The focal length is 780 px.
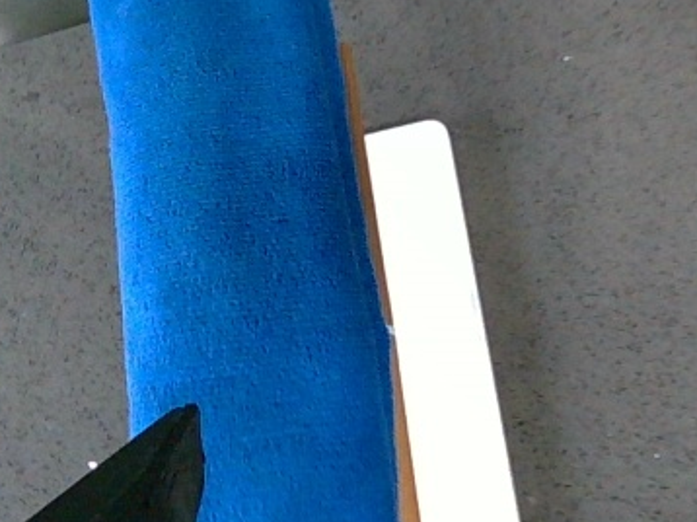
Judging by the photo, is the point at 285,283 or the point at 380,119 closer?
the point at 285,283

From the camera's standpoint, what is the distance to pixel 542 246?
0.39m

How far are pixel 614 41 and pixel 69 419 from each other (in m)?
0.36

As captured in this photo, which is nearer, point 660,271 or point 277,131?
point 277,131

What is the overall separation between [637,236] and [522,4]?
14.9cm

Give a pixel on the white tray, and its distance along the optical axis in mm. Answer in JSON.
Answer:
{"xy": [450, 363], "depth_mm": 385}

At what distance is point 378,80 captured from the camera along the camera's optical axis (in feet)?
1.46

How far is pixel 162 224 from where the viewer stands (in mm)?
264

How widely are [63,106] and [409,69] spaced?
22.2cm

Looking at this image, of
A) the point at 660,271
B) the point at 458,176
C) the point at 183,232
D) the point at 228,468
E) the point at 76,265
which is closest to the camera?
the point at 228,468

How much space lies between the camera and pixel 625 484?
350mm

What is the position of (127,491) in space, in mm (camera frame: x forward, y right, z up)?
(83, -23, -24)

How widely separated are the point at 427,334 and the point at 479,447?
62 millimetres

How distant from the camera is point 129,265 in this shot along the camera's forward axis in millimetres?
270

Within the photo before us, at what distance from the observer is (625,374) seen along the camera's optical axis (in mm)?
362

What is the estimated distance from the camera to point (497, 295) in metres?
0.39

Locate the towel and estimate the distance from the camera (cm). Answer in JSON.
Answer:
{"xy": [234, 322], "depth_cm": 24.8}

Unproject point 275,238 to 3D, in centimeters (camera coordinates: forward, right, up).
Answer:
(25.4, -2.3, 0.7)

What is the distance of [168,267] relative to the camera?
259 millimetres
